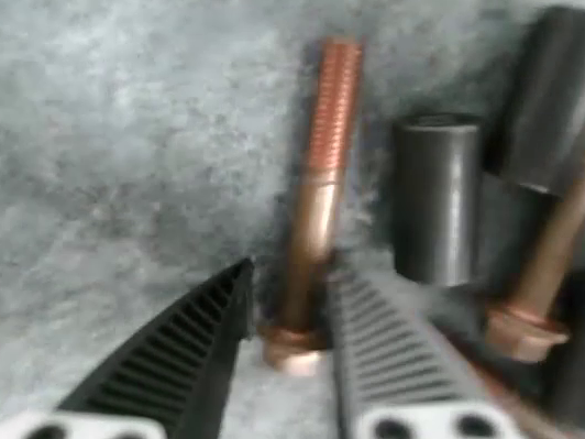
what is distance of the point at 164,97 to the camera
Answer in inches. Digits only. 4.4
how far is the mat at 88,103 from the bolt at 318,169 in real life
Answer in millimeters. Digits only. 55
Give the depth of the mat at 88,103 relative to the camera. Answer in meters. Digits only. 0.112
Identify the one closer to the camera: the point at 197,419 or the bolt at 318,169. point at 197,419
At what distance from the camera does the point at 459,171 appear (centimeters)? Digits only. 10.9
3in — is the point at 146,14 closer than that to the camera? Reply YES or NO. NO
